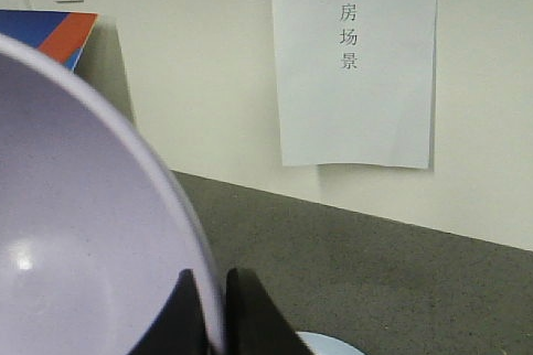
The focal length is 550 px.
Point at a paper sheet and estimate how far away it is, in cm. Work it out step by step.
Location: (354, 13)
Edges: (276, 57), (433, 57)
Size in pixels = 433 - 276 = 157 px
Actual size: about 20.8 cm
Distance = focal length * actual size / size in pixels = 550 * 20.8 / 157 = 72.9 cm
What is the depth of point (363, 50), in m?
0.752
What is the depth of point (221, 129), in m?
1.007
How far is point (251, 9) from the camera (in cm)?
84.5
